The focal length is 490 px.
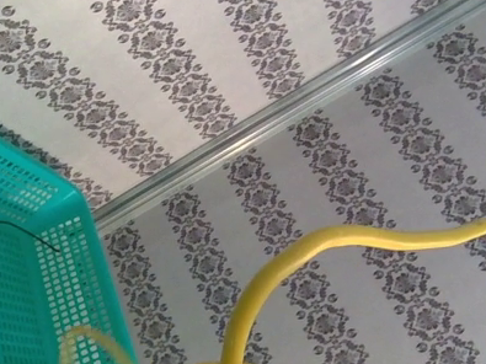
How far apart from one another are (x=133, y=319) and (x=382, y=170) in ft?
1.63

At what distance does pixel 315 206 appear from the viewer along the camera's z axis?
2.656 ft

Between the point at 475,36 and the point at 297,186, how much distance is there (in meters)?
0.38

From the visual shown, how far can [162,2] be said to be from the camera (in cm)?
60.7

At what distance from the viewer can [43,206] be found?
28.62 inches

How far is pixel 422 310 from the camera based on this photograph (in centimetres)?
70.2

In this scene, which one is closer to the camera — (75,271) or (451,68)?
(75,271)

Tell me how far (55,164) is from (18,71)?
200mm

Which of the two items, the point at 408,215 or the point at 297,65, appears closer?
the point at 408,215

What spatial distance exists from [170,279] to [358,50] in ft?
1.68

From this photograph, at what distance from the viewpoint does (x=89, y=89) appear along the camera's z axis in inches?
26.25

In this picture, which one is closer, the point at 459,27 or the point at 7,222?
the point at 7,222

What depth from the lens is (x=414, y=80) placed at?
829 millimetres

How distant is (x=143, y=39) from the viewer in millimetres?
638

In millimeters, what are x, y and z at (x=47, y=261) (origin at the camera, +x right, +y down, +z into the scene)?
(-294, 119, 708)

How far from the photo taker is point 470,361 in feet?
2.17

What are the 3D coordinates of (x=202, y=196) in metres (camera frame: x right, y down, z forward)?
(-0.074, 0.026, 0.883)
